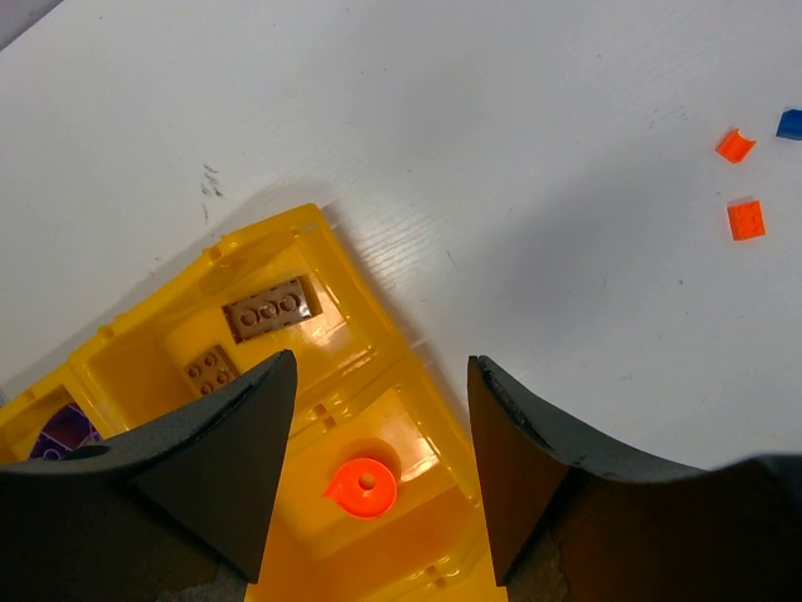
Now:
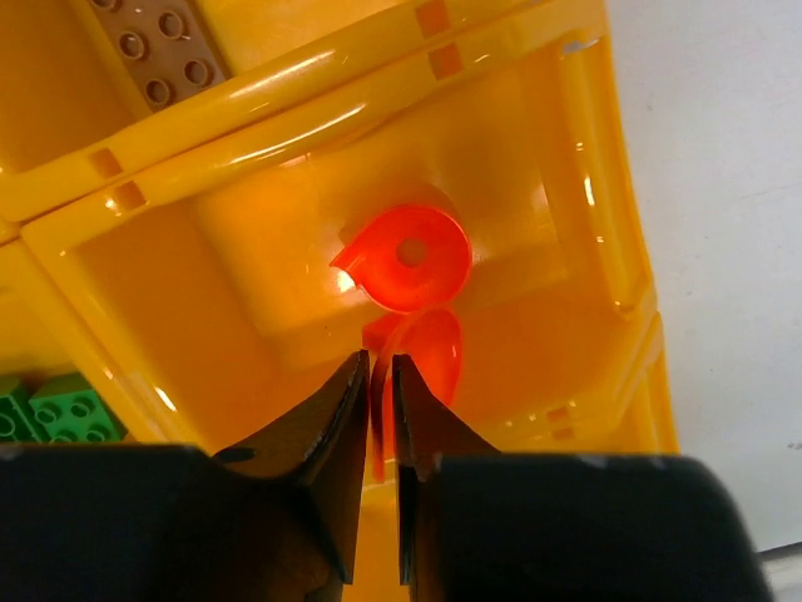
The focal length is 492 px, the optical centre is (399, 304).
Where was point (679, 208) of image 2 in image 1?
hidden
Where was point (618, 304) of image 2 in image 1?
[470, 498]
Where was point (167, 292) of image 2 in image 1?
hidden
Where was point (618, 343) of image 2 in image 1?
[465, 523]
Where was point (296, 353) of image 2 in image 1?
[318, 549]
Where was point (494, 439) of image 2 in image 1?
[403, 588]
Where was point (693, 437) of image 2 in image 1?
hidden
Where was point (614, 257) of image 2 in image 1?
[456, 475]
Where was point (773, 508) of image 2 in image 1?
out of view
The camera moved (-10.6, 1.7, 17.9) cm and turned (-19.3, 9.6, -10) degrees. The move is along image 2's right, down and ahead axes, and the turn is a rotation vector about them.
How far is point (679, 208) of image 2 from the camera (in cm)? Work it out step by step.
Same point in image 1: hidden, so can't triangulate
Estimated depth: about 21.2 cm
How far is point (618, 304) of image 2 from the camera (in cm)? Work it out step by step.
Same point in image 1: (470, 498)
Lens distortion: small
Corrected for the turn = (470, 498) rotated by (19.3, -9.6, 10) degrees = (366, 325)
Parallax in x = 366 - 618 = -252 px
Pixels from centre = 366 - 399 = -33 px
Depth = (focal length * move right - pixels from centre * move ahead) / parallax = (492 * (-10.6) - (-33) * 17.9) / (-252) = (-5215.2 - (-590.7)) / (-252) = -4624.5 / (-252) = 18.4 cm
